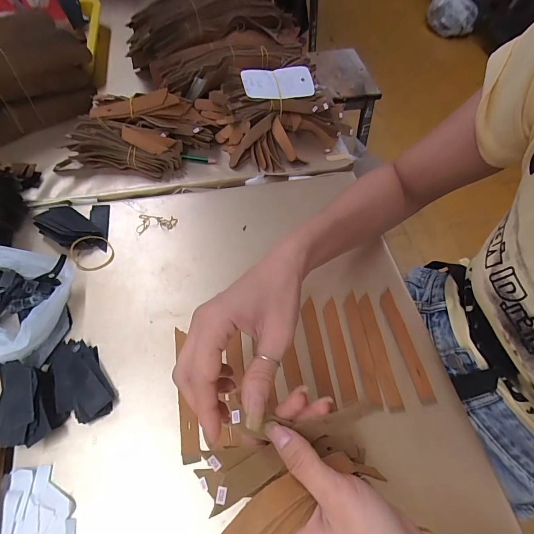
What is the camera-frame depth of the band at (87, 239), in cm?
40.0
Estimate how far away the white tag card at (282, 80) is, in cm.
48.6
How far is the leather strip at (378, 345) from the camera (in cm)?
35.9
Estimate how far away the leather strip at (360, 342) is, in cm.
35.9
